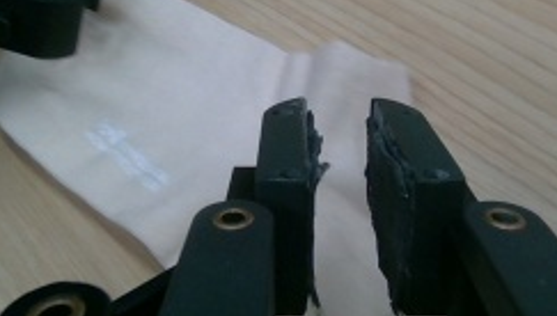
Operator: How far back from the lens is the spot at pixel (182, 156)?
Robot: 6.4 inches
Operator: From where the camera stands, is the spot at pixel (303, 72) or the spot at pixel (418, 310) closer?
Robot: the spot at pixel (418, 310)
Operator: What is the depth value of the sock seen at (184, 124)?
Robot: 6.6 inches
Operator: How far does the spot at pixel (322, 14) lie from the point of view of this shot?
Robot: 7.2 inches
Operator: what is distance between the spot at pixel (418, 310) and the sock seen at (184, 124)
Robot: 4.3 inches
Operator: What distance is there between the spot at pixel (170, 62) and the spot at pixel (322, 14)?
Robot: 2.3 inches
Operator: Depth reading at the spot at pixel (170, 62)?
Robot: 7.2 inches
